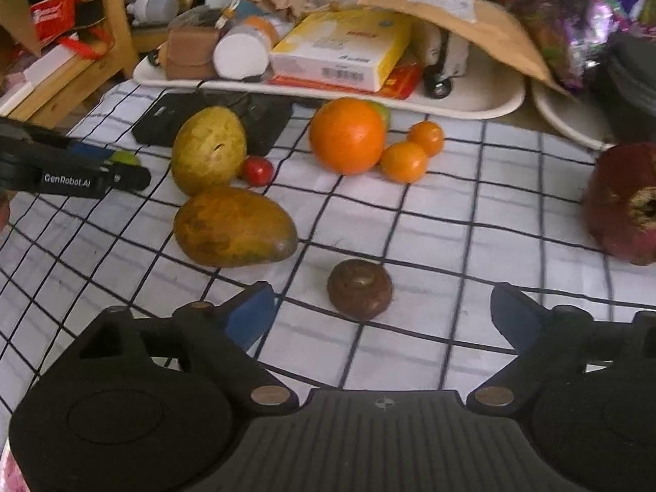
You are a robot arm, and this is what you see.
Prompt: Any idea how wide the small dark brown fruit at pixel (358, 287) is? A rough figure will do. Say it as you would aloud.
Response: three centimetres

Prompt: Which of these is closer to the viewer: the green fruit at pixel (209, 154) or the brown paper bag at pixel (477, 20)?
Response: the green fruit

